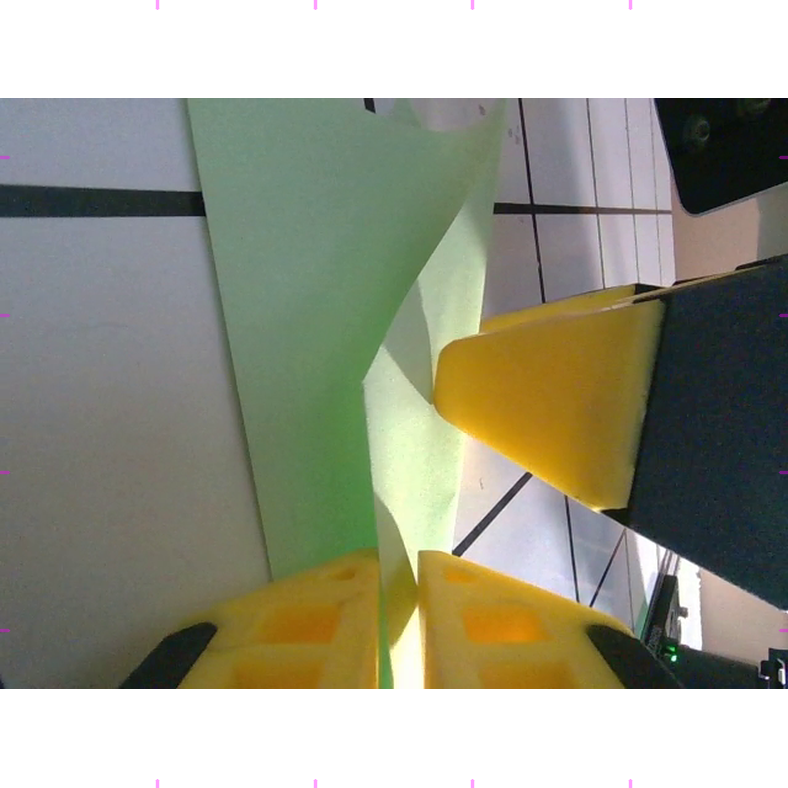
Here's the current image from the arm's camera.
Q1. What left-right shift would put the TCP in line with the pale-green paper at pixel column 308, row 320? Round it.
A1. left: 2cm

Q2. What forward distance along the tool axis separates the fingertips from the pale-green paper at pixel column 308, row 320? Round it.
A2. approximately 3cm

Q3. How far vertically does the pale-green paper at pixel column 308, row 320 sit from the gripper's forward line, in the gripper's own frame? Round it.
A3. up: 4cm

